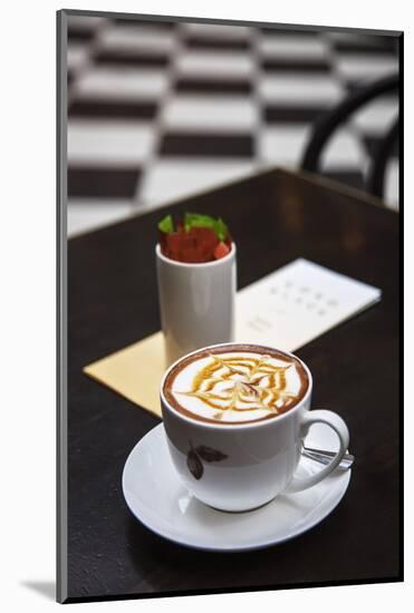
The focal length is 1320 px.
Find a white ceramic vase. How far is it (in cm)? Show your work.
Location: (195, 302)
Opposite edges: (184, 354), (232, 243)
Span in the image = sqrt((232 - 184)**2 + (354 - 243)**2) = 121 px
True span ~ 9.6 cm
Depth = focal length * true span / span in the image = 1320 * 9.6 / 121 = 104.7 cm
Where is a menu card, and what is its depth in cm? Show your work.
Location: (256, 321)
Opposite edges: (99, 381), (376, 288)
Span in the image = sqrt((376 - 99)**2 + (381 - 288)**2) = 292 px
True span ~ 25.3 cm
Depth = focal length * true span / span in the image = 1320 * 25.3 / 292 = 114.4 cm
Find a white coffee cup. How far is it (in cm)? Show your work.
Location: (246, 450)
Opposite edges: (172, 457), (348, 441)
Span in the image = sqrt((348 - 172)**2 + (457 - 441)**2) = 177 px
True span ~ 11.7 cm
Depth = focal length * true span / span in the image = 1320 * 11.7 / 177 = 87.3 cm
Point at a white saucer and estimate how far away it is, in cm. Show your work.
Location: (213, 524)
Opposite edges: (124, 495), (336, 504)
Span in the image = sqrt((336 - 124)**2 + (504 - 495)**2) = 212 px
True span ~ 14.6 cm
Depth = focal length * true span / span in the image = 1320 * 14.6 / 212 = 90.9 cm
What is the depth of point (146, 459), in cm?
94.4
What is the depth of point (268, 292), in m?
1.178
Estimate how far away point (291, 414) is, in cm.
86.5
